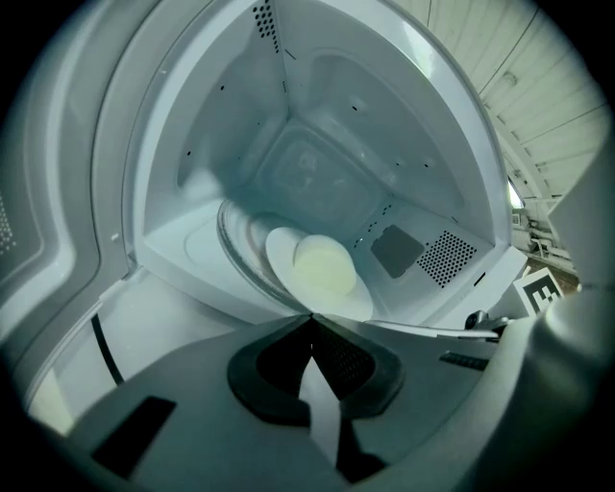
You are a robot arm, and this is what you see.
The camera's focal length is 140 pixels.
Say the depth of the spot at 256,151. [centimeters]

roughly 23.2 cm

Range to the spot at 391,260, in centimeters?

roughly 23.0 cm

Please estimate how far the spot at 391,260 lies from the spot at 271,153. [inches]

roughly 12.3 in

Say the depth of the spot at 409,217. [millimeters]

roughly 236 mm

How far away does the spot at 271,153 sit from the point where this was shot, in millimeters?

roughly 267 mm

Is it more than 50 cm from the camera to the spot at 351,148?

no

